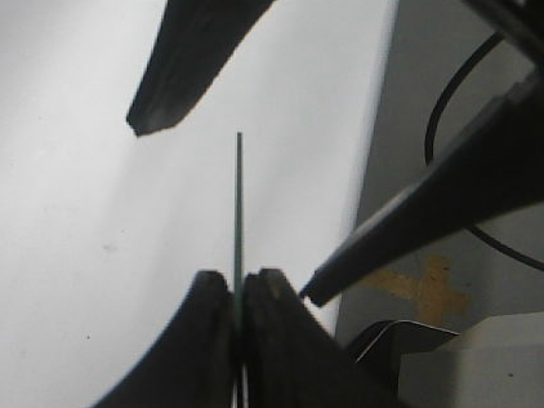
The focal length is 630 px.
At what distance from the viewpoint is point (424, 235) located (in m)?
0.147

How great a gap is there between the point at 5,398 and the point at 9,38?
19.6cm

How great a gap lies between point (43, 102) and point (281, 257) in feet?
0.500

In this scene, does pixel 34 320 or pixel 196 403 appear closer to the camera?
pixel 196 403

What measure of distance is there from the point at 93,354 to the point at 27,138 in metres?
0.118

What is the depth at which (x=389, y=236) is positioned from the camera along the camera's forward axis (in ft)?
0.491

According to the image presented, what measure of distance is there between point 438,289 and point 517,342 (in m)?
0.377

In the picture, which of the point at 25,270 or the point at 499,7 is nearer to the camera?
the point at 499,7

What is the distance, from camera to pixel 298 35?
0.375 meters

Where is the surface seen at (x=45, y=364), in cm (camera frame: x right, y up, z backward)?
(-9.9, -7.0, -27.8)

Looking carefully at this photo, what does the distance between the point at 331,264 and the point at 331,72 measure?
0.227 metres

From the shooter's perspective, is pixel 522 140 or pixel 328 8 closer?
pixel 522 140

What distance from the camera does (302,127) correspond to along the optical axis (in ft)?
1.139

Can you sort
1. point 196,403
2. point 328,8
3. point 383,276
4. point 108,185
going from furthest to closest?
point 383,276 > point 328,8 > point 108,185 > point 196,403

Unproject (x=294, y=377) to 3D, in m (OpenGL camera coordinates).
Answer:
(0.003, -0.021, -0.078)

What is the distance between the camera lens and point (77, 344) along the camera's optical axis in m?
0.284

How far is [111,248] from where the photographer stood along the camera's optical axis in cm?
30.4

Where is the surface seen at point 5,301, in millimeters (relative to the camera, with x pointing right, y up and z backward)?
(-121, -44, -287)

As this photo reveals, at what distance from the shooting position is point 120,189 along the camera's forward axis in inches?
12.52

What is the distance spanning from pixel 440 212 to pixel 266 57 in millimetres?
242

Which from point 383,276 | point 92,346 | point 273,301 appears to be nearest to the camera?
point 273,301

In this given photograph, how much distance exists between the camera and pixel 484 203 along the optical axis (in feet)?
0.453

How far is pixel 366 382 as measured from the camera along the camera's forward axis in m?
0.078
